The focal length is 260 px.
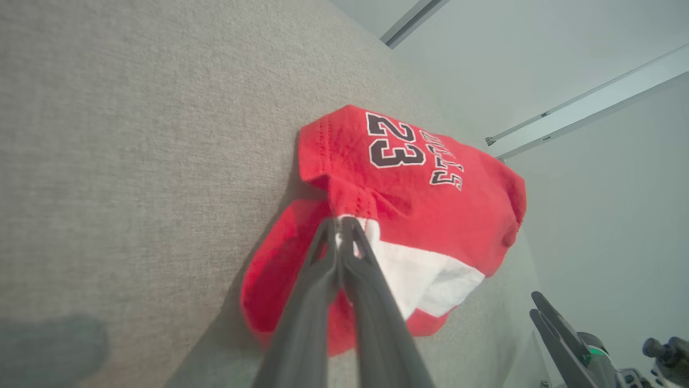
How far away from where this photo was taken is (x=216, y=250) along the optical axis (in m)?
0.107

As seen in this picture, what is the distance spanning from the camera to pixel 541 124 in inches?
43.02

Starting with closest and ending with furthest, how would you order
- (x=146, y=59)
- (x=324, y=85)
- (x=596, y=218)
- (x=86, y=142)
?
1. (x=86, y=142)
2. (x=146, y=59)
3. (x=324, y=85)
4. (x=596, y=218)

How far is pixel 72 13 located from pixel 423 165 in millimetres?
173

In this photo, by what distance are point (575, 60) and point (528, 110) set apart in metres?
0.254

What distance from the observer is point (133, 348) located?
0.080 m

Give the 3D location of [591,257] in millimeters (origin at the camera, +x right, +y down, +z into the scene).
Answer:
(919, 260, 937)

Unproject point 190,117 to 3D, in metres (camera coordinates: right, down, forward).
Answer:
(-0.069, -0.031, 0.118)

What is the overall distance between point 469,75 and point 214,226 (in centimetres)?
95.6

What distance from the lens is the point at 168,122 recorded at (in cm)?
11.1

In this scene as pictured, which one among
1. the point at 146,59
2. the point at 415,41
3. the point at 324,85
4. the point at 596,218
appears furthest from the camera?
the point at 596,218

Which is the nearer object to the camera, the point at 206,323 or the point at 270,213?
the point at 206,323

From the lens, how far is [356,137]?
0.485 feet

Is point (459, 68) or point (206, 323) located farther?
point (459, 68)

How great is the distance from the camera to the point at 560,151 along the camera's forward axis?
1062 millimetres

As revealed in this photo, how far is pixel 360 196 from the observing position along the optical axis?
12.9cm

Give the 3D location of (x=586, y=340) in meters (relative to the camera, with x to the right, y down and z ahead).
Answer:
(0.250, 0.157, 0.256)

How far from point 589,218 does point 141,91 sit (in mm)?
1338

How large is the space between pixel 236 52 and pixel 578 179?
1.309 meters

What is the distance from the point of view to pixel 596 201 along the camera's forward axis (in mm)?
956

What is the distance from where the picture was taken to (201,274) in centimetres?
10.1

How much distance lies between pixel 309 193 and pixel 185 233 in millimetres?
67
